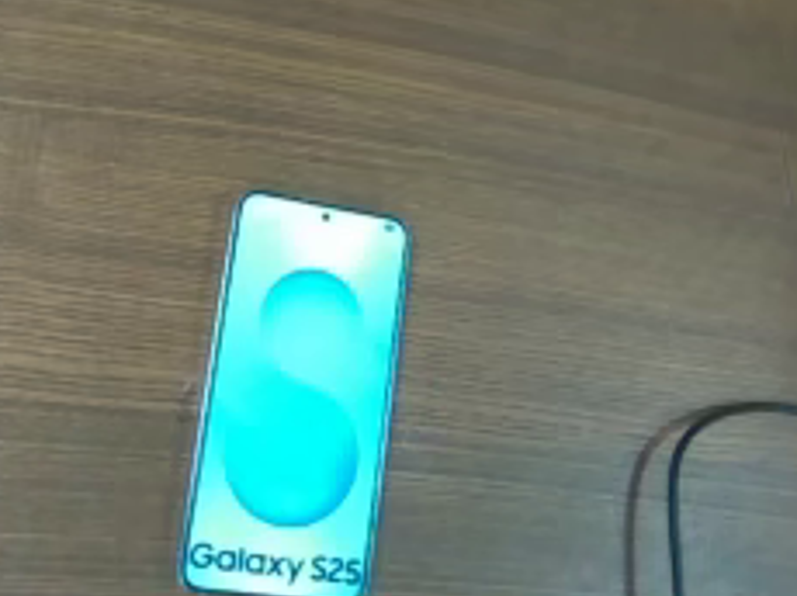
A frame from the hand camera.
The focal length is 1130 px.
Estimate the distance from the camera to the phone.
=> About 42.3cm from the camera.
How wide is the phone, so I know how far to open the claw?
=> It's about 7.1cm across.
Can u tell how long the phone is
=> Maybe 14.4cm.
